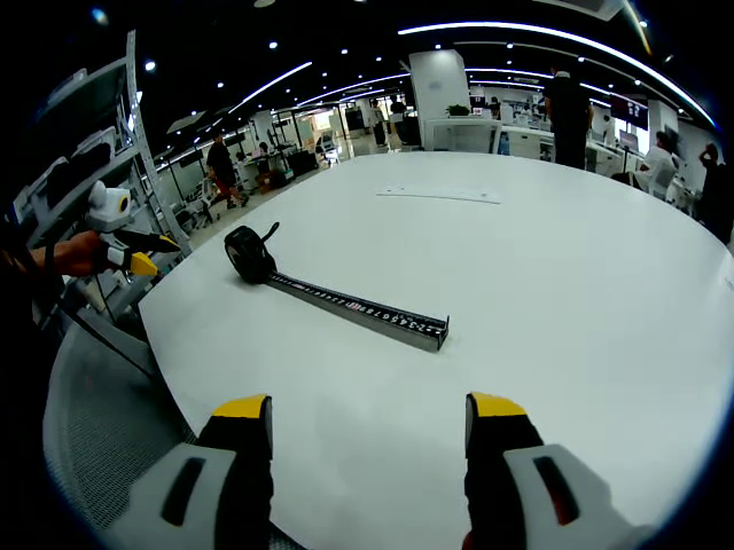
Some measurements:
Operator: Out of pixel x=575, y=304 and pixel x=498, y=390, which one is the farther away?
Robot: Pixel x=575, y=304.
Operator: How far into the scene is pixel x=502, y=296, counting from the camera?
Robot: 242 mm.
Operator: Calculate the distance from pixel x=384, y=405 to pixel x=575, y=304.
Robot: 236 mm.
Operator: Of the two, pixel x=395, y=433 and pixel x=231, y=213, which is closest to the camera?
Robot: Pixel x=395, y=433.
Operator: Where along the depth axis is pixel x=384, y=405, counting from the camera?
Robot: 178 mm.
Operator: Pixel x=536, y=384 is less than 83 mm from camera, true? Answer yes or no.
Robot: No.
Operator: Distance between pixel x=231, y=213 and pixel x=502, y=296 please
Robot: 4519 mm.
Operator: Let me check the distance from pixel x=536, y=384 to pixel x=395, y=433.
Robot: 124 mm.
